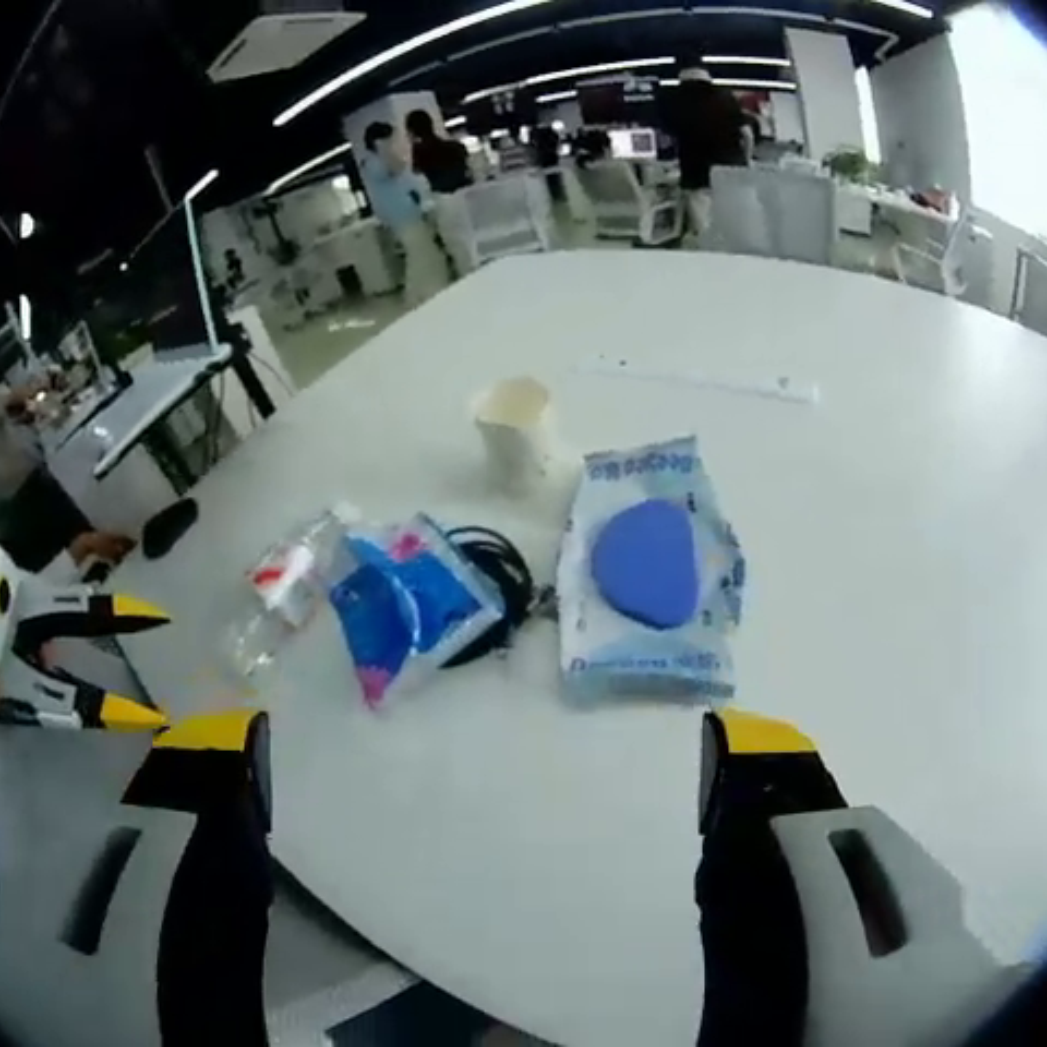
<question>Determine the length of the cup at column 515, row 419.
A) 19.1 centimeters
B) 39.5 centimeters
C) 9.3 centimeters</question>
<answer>C</answer>
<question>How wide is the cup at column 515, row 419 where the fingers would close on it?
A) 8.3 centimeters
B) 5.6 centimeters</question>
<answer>B</answer>
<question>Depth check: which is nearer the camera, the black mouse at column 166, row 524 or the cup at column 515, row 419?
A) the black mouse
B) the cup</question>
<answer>B</answer>
